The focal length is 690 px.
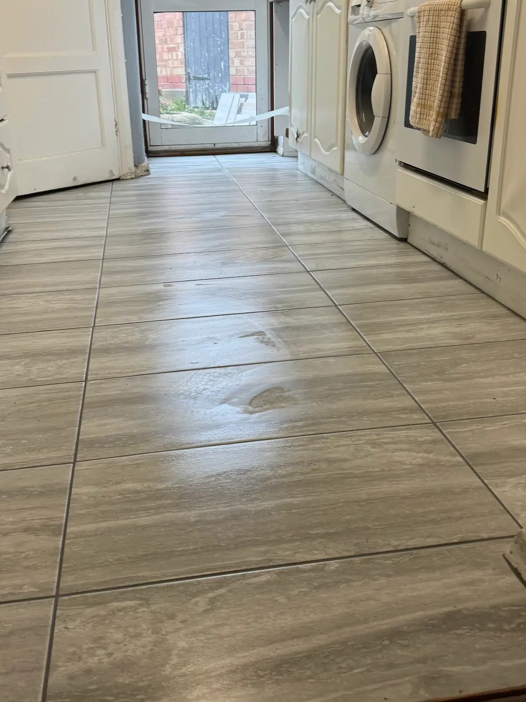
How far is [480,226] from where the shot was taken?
1850 mm

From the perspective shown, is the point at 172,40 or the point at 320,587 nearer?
the point at 320,587

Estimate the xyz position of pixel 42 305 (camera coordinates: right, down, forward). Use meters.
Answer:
(-0.63, -0.13, 1.95)

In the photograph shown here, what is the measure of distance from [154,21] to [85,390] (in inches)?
138

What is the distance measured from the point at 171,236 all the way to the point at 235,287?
0.65 metres

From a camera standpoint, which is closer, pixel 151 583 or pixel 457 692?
pixel 457 692

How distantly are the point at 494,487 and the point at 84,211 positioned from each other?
239 centimetres

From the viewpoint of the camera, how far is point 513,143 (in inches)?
65.0

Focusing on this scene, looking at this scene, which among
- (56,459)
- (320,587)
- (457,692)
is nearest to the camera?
(457,692)

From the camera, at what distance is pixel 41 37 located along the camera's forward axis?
10.6 feet

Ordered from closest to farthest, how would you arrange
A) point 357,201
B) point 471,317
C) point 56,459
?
point 56,459
point 471,317
point 357,201

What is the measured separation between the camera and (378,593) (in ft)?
3.08

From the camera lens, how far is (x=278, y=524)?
1072mm

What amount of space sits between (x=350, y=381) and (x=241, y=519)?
0.50 metres

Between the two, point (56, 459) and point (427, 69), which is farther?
point (427, 69)

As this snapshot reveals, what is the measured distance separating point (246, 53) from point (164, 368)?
11.2 feet

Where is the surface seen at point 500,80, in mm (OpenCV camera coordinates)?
(585, -664, 1672)

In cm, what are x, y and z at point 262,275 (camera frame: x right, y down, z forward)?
(0, -24, 214)

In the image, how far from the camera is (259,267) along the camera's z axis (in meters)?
2.22

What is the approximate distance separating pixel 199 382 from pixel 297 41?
253 centimetres

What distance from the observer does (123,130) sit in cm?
367

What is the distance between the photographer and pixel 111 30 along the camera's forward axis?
3.49 meters

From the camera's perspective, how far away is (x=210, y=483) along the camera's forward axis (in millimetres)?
1171
